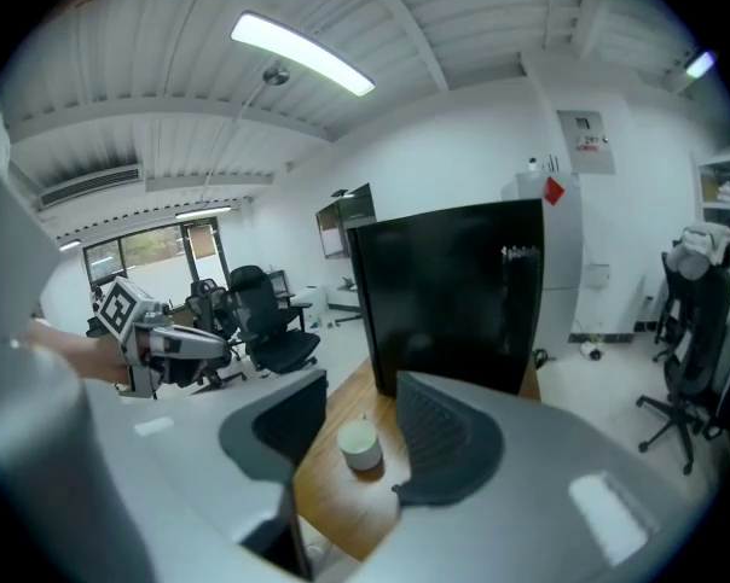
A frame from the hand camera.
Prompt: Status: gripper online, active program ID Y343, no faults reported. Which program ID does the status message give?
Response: Y343

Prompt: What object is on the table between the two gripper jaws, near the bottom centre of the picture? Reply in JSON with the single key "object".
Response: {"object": "cup"}

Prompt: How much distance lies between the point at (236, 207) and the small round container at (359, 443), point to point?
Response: 5.77 meters

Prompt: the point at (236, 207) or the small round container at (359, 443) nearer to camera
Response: the small round container at (359, 443)

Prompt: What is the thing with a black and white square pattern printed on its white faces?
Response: A marker cube

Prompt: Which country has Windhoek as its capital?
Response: Namibia

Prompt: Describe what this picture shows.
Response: A wide-angle view from a gripper shows its two jaws over a wooden table in a white-walled office, with furniture and another gripper device in the background.

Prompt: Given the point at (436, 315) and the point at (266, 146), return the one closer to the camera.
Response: the point at (436, 315)

